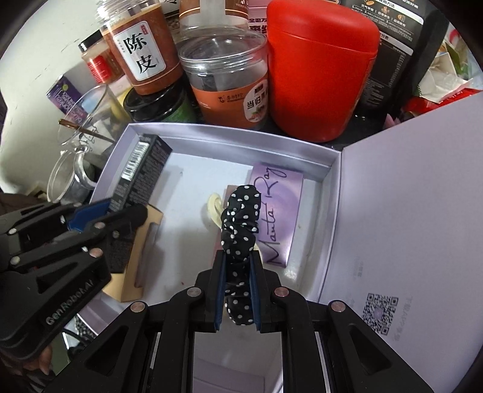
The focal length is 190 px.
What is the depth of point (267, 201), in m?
0.163
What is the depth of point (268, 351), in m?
0.136
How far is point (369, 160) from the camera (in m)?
0.098
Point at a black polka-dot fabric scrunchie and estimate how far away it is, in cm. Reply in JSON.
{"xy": [240, 218], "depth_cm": 11.4}
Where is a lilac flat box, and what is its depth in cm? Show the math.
Pixel: (279, 206)
Edges: (263, 257), (278, 167)
Size in the image = √((278 - 263)² + (257 - 167)²) = 91 px
Physical size ≈ 8.3 cm
Depth = focal length · physical size / size in the image = 190 · 8.3 / 91 = 17.3 cm
